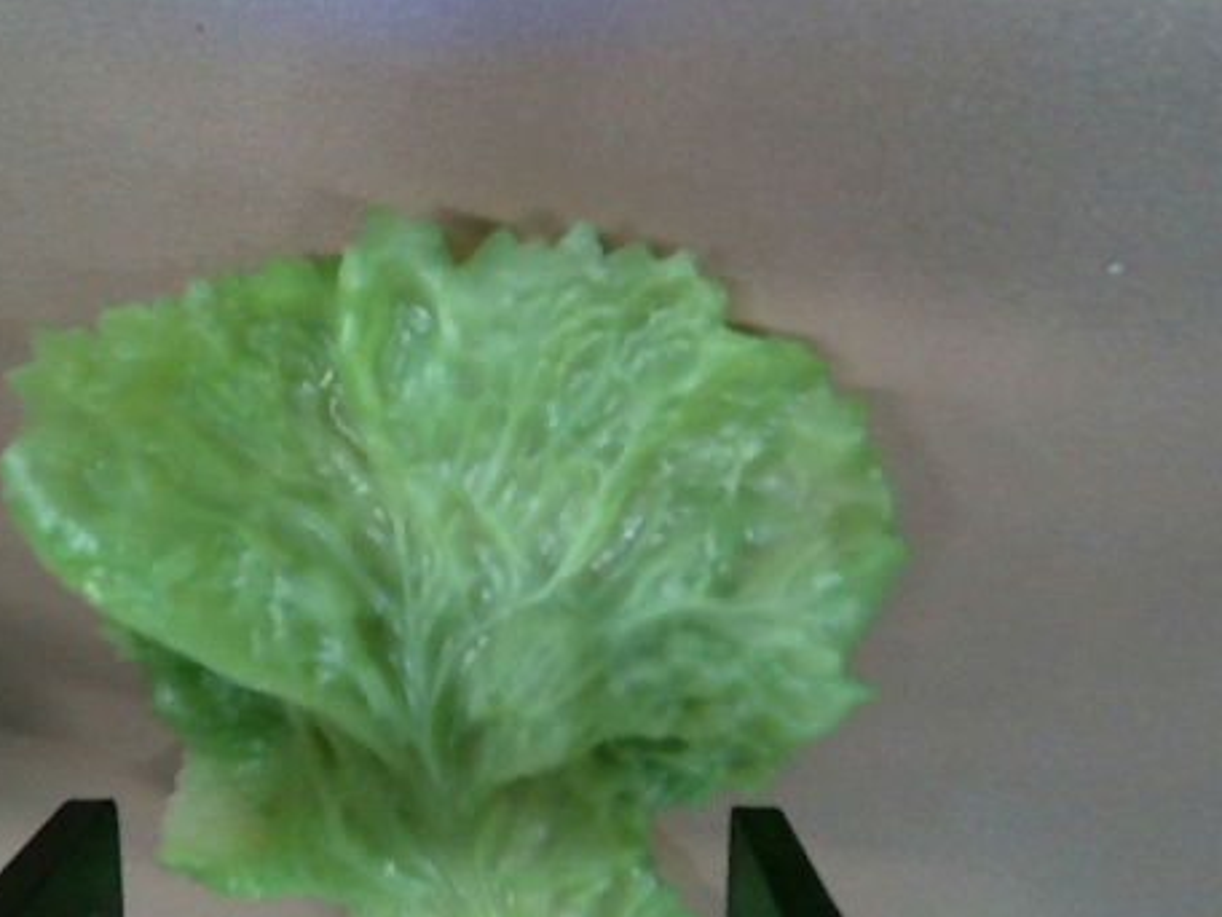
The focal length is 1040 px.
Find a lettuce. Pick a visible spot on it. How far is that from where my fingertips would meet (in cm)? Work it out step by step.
Where the fingertips would meet: pixel (434, 830), depth ≈ 16.4 cm
Lettuce: pixel (486, 556), depth ≈ 13.4 cm
Forward = object depth - fingertip depth = 13.4 - 16.4 = -3.0 cm
Right of the fingertips ≈ 0.9 cm
Down from the fingertips ≈ -4.6 cm
Distance = √(forward² + right² + down²) = √((-3.0)² + 0.9² + (-4.6)²) = 5.6 cm
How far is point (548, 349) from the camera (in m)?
0.13
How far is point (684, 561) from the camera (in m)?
0.13
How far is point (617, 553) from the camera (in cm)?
13.3
